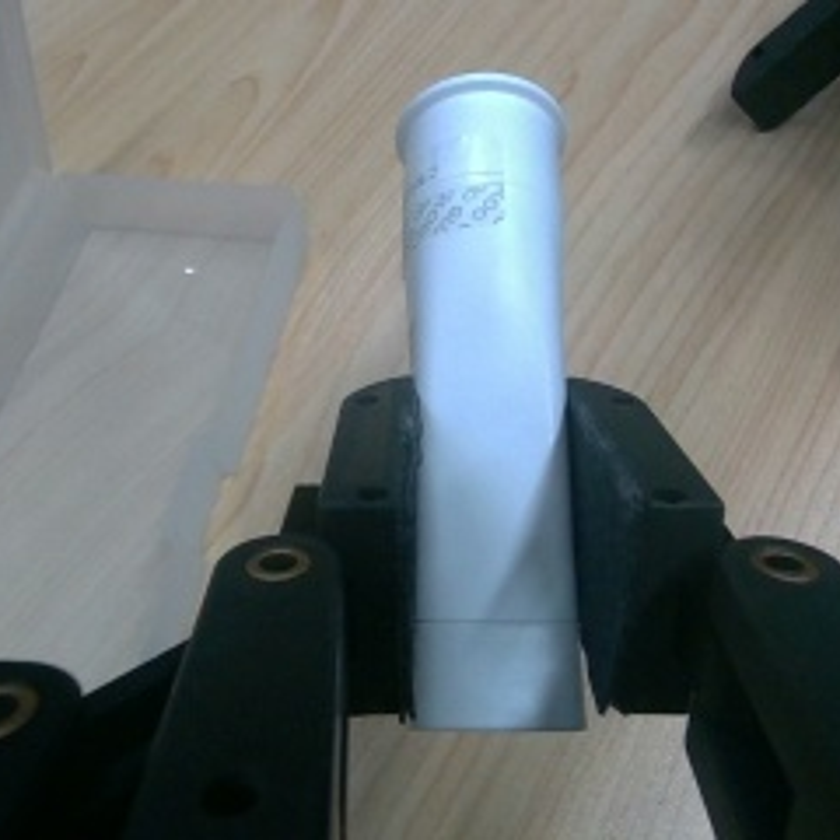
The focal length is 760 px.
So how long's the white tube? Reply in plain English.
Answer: Taking its longest dimension, the white tube measures about 8.6 cm.
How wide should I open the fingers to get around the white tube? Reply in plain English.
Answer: The white tube is approximately 1.8 cm in width.
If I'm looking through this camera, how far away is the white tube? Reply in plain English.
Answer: Relative to the camera, the white tube sits at a depth of 9.7 cm.
